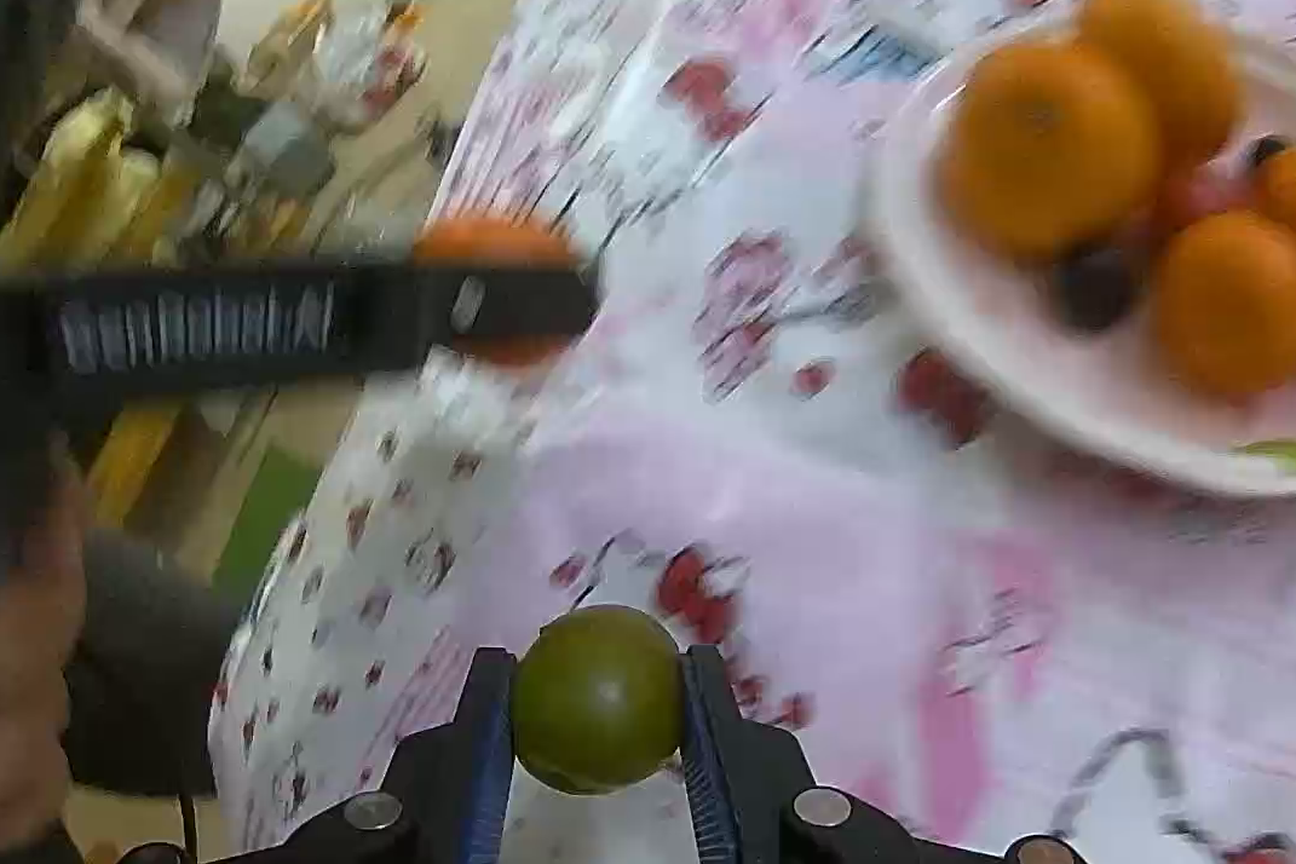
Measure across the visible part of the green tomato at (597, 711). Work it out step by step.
Actual size ≈ 3.0 cm
Edges: (597, 606), (597, 793)
Size in pixels = 793 - 606 = 187 px
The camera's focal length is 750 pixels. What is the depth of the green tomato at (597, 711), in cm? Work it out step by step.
Distance = focal length * actual size / size in pixels = 750 * 3.0 / 187 = 12.0 cm
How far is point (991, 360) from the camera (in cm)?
15.3
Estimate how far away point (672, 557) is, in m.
0.192
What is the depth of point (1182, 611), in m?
0.126
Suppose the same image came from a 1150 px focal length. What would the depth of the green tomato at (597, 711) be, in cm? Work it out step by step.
Distance = focal length * actual size / size in pixels = 1150 * 3.0 / 187 = 18.4 cm
